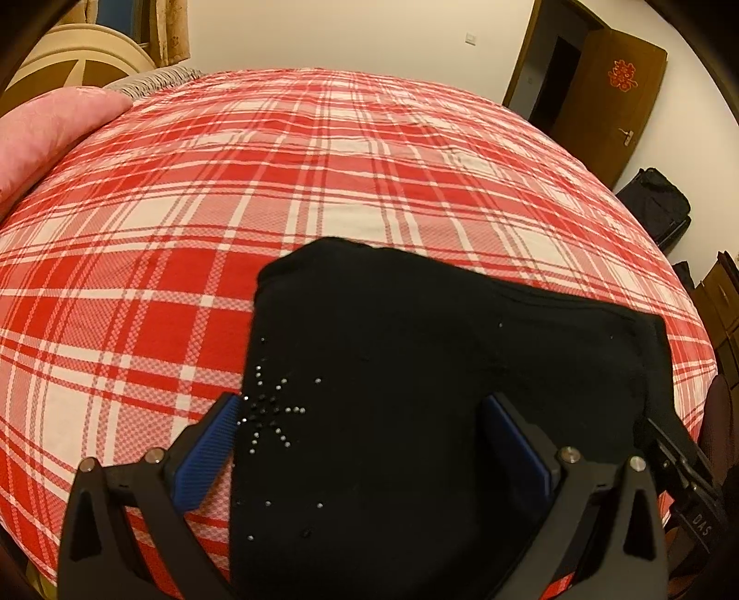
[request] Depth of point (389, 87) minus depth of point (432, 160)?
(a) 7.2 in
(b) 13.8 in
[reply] b
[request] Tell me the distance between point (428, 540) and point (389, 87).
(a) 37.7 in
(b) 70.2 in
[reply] a
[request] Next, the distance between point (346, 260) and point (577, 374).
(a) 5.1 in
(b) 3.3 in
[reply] a
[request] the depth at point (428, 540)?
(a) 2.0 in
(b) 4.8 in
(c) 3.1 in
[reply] c
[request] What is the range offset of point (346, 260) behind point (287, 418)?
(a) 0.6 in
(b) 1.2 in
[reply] b
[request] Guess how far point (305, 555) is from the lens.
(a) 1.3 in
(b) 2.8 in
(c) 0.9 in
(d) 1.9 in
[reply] b
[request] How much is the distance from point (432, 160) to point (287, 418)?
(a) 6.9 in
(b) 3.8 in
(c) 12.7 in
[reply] c
